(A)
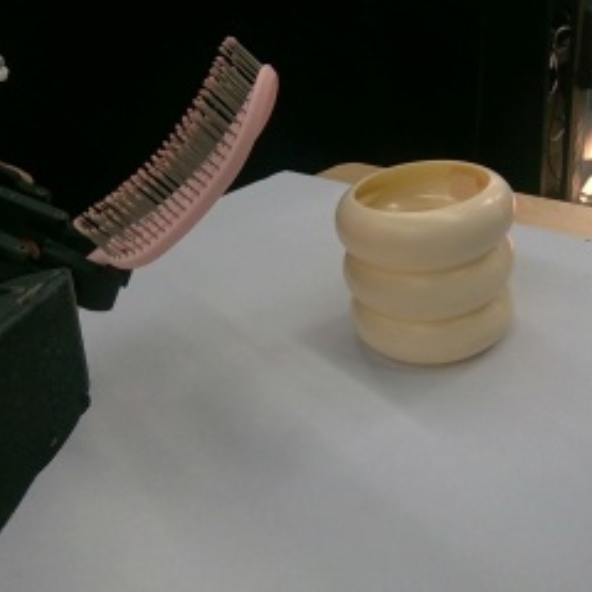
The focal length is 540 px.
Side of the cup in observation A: right.
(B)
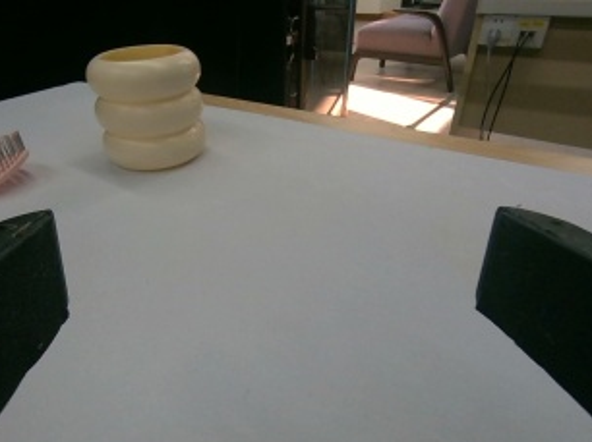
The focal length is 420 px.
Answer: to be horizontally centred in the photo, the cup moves right.
